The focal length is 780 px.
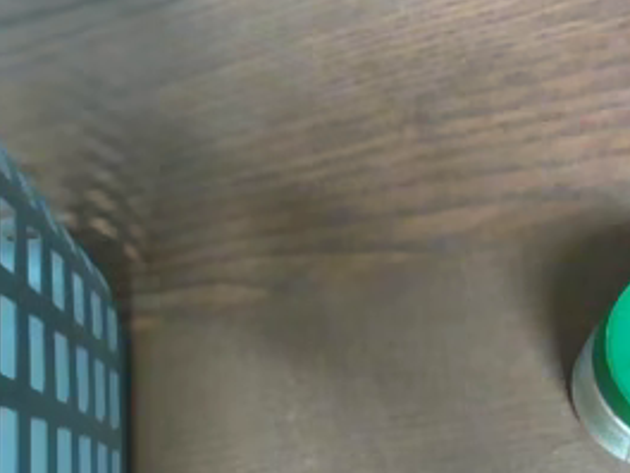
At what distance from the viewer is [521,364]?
370mm

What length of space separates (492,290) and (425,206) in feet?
0.174

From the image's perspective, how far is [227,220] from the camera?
16.43 inches

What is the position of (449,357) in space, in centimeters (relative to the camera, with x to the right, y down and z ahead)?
(6.1, 5.7, 37.5)

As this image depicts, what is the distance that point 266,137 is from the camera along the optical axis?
1.420 feet

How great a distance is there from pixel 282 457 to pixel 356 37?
0.230 metres

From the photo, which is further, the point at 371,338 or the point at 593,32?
the point at 593,32

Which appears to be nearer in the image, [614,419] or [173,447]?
[614,419]

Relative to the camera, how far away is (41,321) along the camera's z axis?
262mm

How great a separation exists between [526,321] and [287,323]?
0.110 metres

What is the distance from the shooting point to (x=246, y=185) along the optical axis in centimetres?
42.3

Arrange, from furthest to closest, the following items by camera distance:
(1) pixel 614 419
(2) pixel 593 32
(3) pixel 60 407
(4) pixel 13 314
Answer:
(2) pixel 593 32
(1) pixel 614 419
(3) pixel 60 407
(4) pixel 13 314

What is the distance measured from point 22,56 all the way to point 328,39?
194 millimetres

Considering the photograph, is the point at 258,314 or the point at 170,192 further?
the point at 170,192

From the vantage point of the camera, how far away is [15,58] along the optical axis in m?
0.483

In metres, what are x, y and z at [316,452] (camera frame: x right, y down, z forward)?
(0.000, 0.102, 0.367)

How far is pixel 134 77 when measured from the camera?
1.516ft

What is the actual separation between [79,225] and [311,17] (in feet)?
0.575

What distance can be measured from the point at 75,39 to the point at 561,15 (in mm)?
276

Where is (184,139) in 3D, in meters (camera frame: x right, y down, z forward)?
(-0.075, -0.054, 0.441)

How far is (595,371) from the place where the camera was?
0.989 ft

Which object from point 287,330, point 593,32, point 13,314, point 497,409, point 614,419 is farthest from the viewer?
point 593,32

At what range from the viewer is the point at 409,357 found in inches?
14.86
